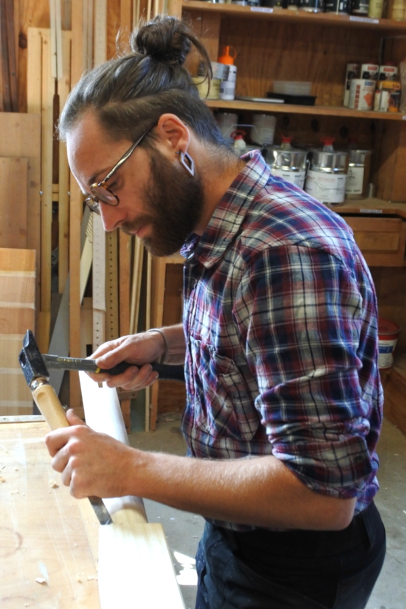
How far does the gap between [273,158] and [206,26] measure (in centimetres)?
71

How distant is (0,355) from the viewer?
9.12ft

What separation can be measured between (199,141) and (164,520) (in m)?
1.95

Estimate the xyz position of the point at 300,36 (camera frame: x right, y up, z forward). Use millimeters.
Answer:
(516, 1416, 3197)

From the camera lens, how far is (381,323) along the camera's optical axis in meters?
3.49

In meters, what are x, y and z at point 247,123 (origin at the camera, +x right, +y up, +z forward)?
(0.25, 0.99, 3.33)

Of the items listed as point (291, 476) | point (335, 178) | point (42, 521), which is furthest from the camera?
point (335, 178)

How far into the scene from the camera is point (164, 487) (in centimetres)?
101

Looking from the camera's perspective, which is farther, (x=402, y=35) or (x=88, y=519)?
(x=402, y=35)

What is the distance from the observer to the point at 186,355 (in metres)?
1.29

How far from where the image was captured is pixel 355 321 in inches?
37.7

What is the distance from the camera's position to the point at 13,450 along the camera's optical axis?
4.38 feet

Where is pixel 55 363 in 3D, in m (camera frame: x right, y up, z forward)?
(-0.34, -0.13, 1.39)

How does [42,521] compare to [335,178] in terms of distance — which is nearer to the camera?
[42,521]

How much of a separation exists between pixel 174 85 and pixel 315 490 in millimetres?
814

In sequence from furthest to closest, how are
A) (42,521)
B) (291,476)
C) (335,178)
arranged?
(335,178) > (42,521) > (291,476)

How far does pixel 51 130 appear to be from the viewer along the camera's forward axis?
10.3ft

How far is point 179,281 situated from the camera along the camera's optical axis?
3.41 m

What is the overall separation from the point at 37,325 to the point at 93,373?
6.16 feet

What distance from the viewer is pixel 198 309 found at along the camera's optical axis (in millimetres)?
1186

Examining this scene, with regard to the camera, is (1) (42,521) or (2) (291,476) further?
(1) (42,521)

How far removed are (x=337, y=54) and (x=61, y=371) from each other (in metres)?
2.32

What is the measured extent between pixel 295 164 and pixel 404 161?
2.33ft
